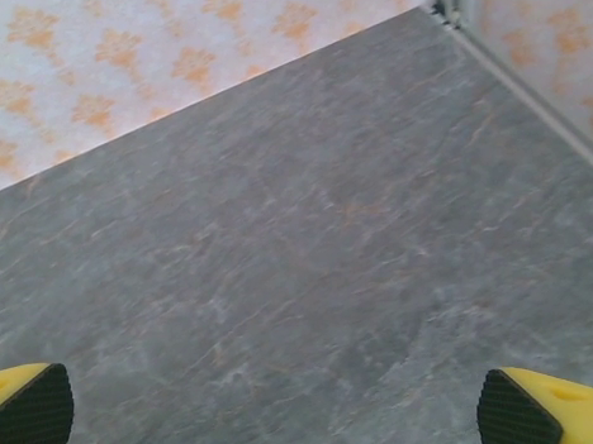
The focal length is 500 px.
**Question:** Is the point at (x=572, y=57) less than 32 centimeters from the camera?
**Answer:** No.

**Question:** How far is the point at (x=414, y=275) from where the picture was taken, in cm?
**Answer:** 42.2 centimeters.

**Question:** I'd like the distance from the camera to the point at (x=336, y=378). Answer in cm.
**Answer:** 38.8 centimeters.

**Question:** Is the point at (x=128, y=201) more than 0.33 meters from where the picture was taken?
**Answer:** Yes.

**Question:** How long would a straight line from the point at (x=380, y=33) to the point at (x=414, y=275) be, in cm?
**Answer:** 35.2 centimeters.

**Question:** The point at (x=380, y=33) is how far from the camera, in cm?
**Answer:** 62.8 centimeters.

